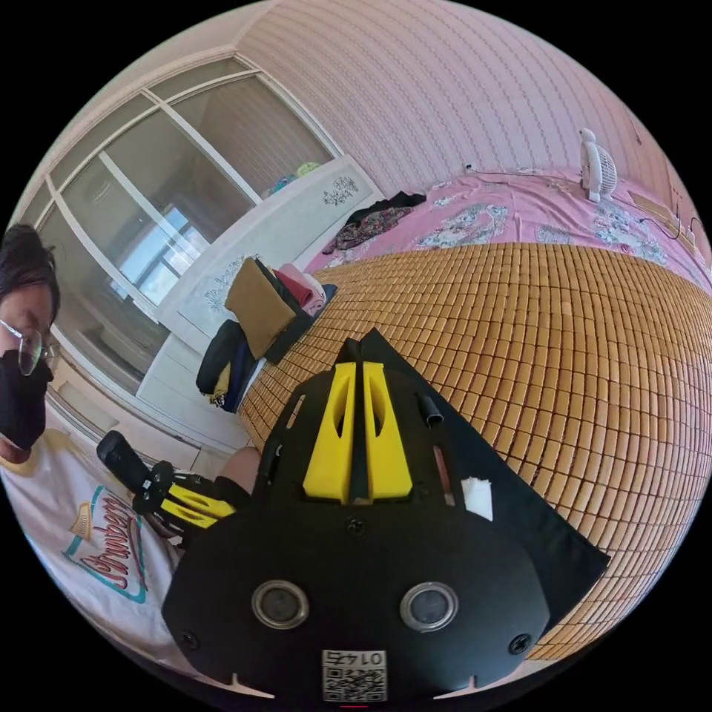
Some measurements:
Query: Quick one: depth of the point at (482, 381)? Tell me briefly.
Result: Along the camera's viewing axis, the point at (482, 381) is 12 in out.
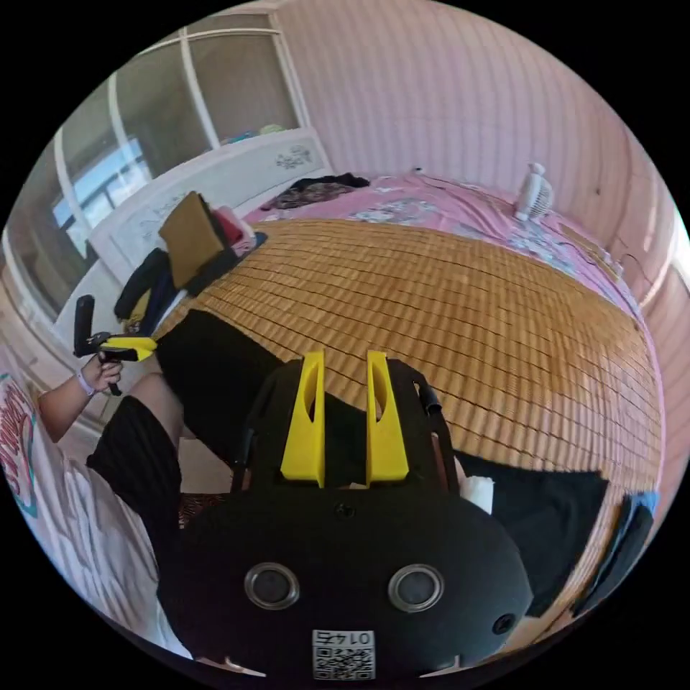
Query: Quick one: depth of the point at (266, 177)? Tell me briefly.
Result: Along the camera's viewing axis, the point at (266, 177) is 38 in out.
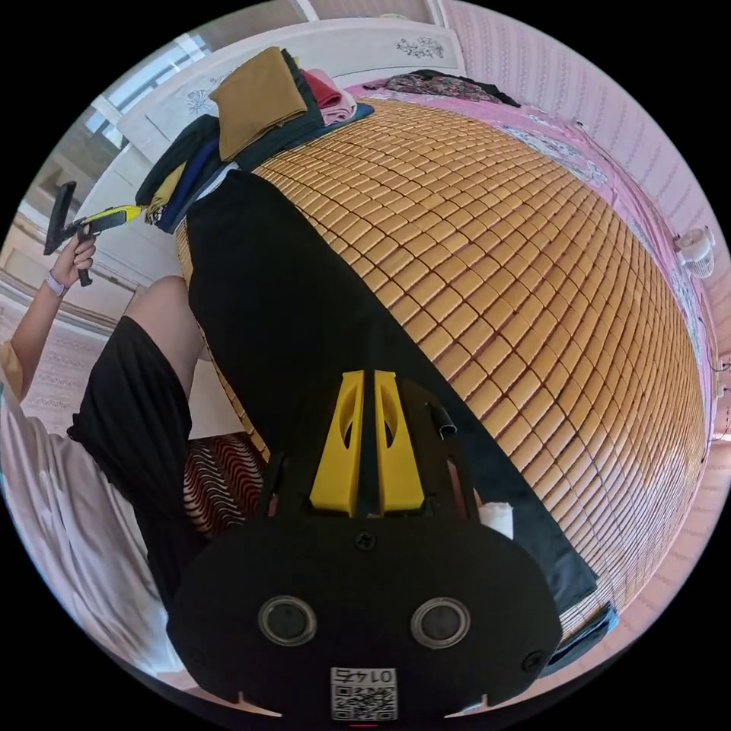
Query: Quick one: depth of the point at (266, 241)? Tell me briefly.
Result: Along the camera's viewing axis, the point at (266, 241) is 10 in out.
